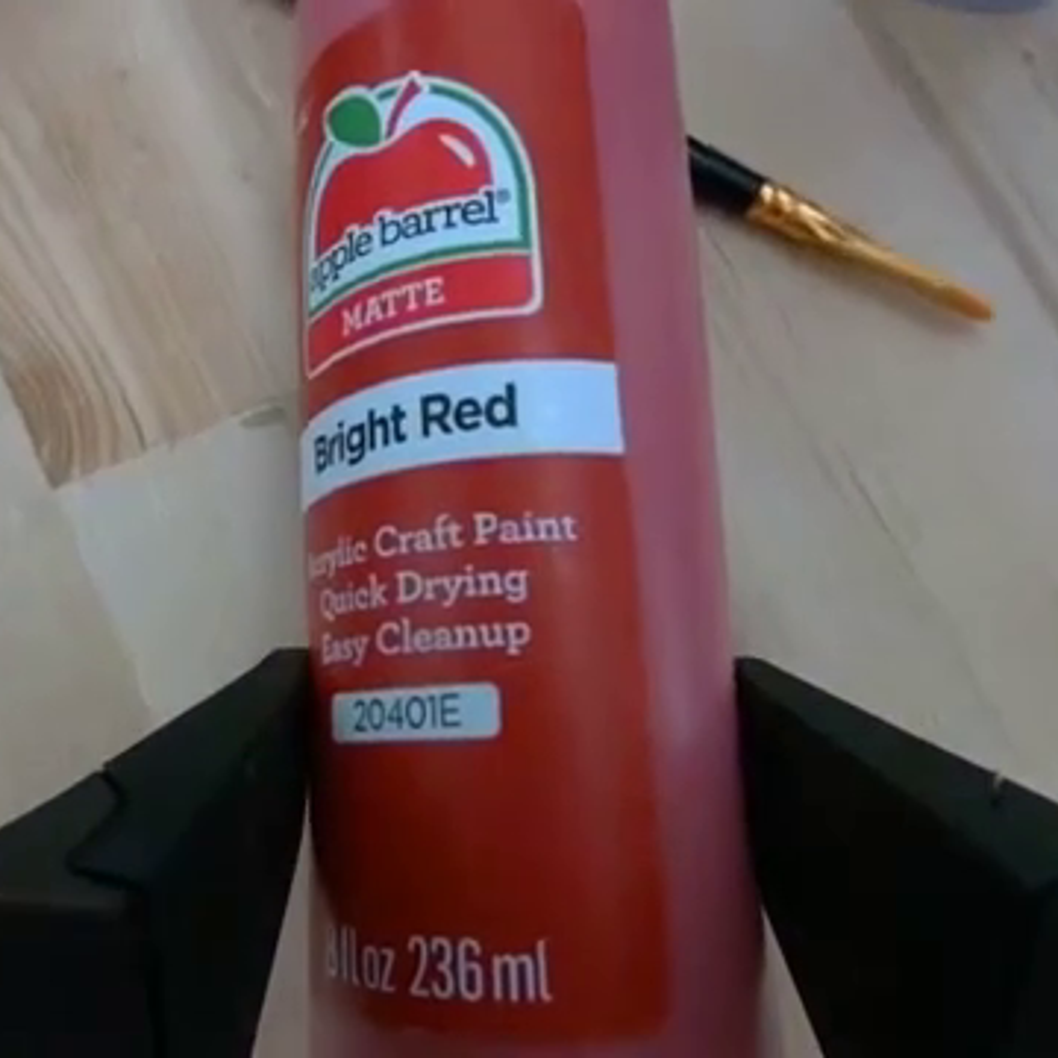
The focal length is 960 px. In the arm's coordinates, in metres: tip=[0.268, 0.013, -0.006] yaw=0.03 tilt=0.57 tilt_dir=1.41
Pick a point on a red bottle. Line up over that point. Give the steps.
Red bottle: at (533, 886)
Going straight down, the gripper lands at: (520, 696)
Gap right in the picture ≈ -0.005 m
Gap up in the picture ≈ -0.017 m
Picture right, in the arm's axes = (cos(yaw), sin(yaw)) = (cos(0.03), sin(0.03)) = (1.000, 0.030)
Picture up, in the arm's axes = (-sin(yaw), cos(yaw)) = (-0.030, 1.000)
Move = gap right × picture right + gap up × picture up = -0.005 × (1.000, 0.030) + (-0.017) × (-0.030, 1.000) = (-0.004, -0.017) m
Goal = tip + move = (0.268, 0.013) + (-0.004, -0.017) = (0.264, -0.004) m
Length of the move = √((-0.004)² + (-0.017)²) = 0.017 m
Lined up to begin with (within 0.02 m)? 0.017 < 0.02, so yes
